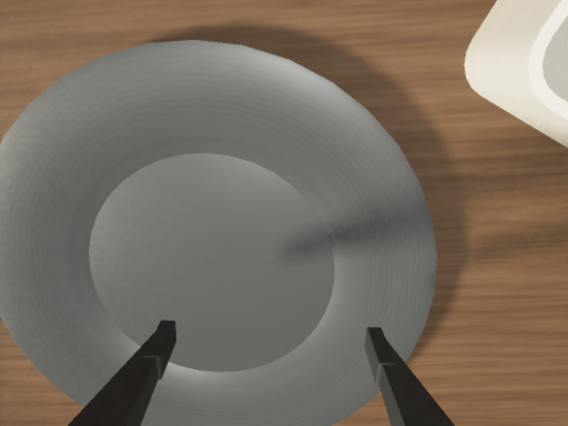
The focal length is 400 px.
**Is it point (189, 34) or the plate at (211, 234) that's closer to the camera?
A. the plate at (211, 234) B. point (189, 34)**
B

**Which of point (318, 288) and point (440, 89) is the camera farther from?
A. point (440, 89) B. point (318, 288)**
B

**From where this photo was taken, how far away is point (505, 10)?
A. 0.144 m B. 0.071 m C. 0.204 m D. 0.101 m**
A

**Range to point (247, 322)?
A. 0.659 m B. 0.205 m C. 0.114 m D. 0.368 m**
B

